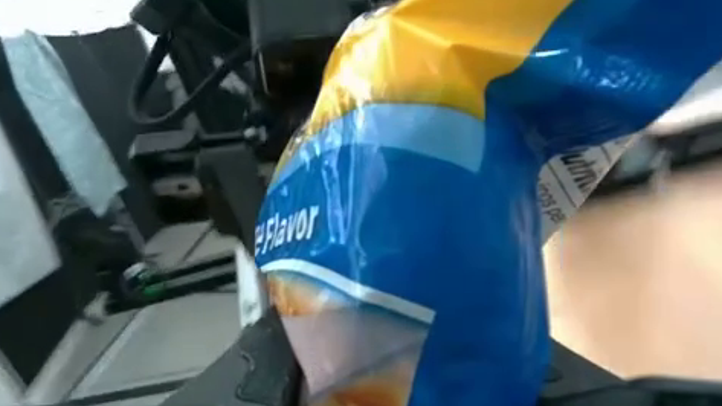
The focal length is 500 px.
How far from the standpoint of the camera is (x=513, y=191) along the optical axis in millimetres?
62

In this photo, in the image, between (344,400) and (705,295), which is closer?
(344,400)

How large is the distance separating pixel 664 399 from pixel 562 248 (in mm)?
436

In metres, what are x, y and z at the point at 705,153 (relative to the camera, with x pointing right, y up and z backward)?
(0.331, 0.047, -0.512)

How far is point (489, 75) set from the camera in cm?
6.3

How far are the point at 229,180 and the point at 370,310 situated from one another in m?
0.19

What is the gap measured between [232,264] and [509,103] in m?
0.63

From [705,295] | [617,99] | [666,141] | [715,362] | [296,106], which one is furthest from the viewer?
[666,141]

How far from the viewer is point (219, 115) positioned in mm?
257

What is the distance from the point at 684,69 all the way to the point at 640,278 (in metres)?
0.36

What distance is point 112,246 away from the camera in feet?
2.08

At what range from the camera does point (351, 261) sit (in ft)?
0.20

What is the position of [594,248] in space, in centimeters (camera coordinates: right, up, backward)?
(19.4, -3.8, -43.4)

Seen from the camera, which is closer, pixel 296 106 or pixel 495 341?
pixel 495 341

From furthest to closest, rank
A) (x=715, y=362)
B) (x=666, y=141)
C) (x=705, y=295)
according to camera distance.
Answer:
(x=666, y=141) > (x=705, y=295) > (x=715, y=362)

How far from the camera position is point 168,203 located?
0.26 metres

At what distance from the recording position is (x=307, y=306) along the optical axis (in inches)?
2.56

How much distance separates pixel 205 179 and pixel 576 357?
8.14 inches

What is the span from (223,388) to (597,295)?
372 millimetres

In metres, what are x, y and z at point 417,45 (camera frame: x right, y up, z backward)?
(0.007, 0.020, -0.064)

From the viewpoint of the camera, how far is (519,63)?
6.3 cm

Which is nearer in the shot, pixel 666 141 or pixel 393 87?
pixel 393 87

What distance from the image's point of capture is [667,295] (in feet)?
1.16
